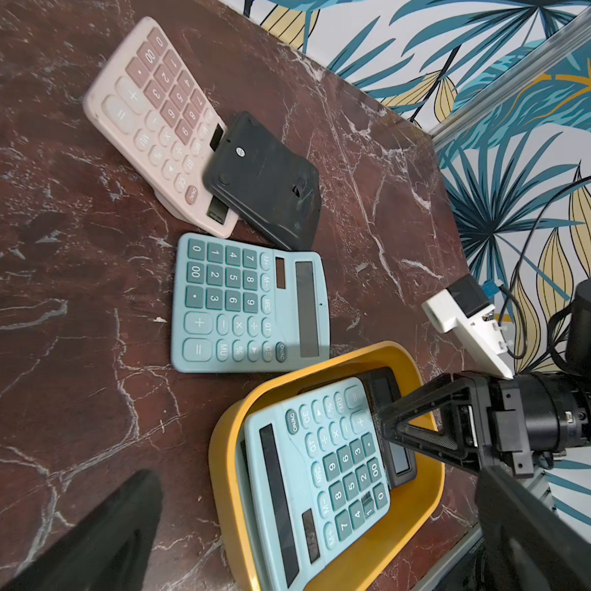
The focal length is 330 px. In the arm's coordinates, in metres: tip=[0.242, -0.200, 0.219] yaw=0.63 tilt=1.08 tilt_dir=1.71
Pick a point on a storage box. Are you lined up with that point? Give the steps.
Storage box: at (363, 561)
Where the gripper would land, going straight down: (126, 466)
Error right in the picture ≈ 0.184 m
Error up in the picture ≈ -0.071 m
Picture right, in the arm's axes = (cos(yaw), sin(yaw)) = (cos(0.63), sin(0.63)) = (0.808, 0.589)
Picture up, in the arm's axes = (-sin(yaw), cos(yaw)) = (-0.589, 0.808)
Move = error right · picture right + error up · picture up = 0.184 · (0.808, 0.589) + (-0.071) · (-0.589, 0.808) = (0.190, 0.051) m
Goal = tip + move = (0.242, -0.200) + (0.190, 0.051) = (0.432, -0.149) m
Distance to move = √(0.190² + 0.051²) = 0.197 m
Lined up (within 0.02 m)? 0.197 ≥ 0.02, so no
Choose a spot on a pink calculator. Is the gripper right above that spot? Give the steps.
Pink calculator: at (146, 103)
Where the gripper would land, going straight down: (126, 466)
Error right in the picture ≈ -0.052 m (measured in the arm's xy plane; from this camera angle, the point appears right of the landing spot)
Error up in the picture ≈ 0.250 m
Picture right, in the arm's axes = (cos(yaw), sin(yaw)) = (cos(0.63), sin(0.63)) = (0.808, 0.589)
Picture up, in the arm's axes = (-sin(yaw), cos(yaw)) = (-0.589, 0.808)
Move = error right · picture right + error up · picture up = -0.052 · (0.808, 0.589) + 0.250 · (-0.589, 0.808) = (-0.189, 0.171) m
Goal = tip + move = (0.242, -0.200) + (-0.189, 0.171) = (0.053, -0.029) m
Distance to move = √((-0.189)² + 0.171²) = 0.255 m
Lined up (within 0.02 m)? 0.255 ≥ 0.02, so no
